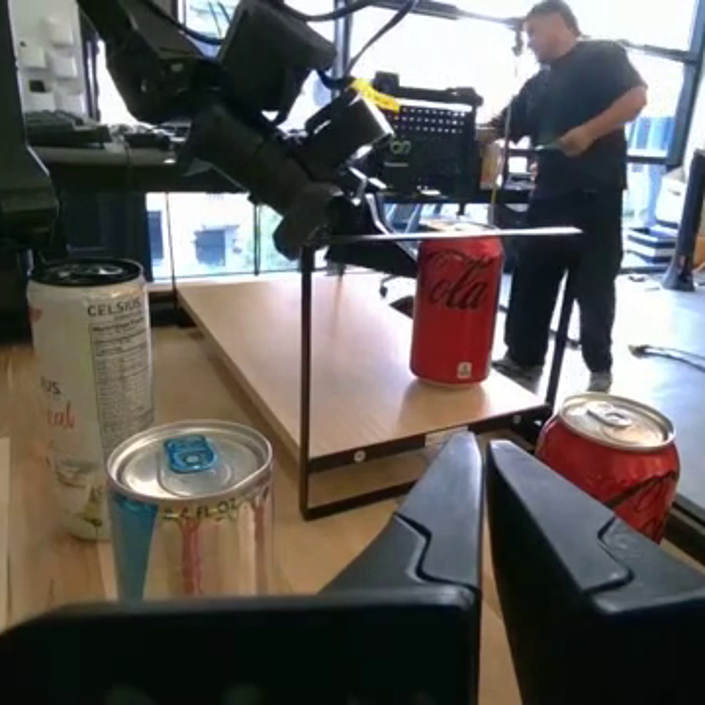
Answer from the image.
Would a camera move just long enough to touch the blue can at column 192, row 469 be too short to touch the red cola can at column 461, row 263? yes
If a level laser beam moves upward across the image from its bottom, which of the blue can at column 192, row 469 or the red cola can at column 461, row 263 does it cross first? the blue can
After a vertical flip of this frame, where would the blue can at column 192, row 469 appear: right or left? left
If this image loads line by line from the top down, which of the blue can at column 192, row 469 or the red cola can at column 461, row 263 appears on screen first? the red cola can
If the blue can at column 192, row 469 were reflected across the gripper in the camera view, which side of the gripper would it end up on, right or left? right
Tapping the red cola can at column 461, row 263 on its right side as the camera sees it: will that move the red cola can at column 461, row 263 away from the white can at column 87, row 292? no
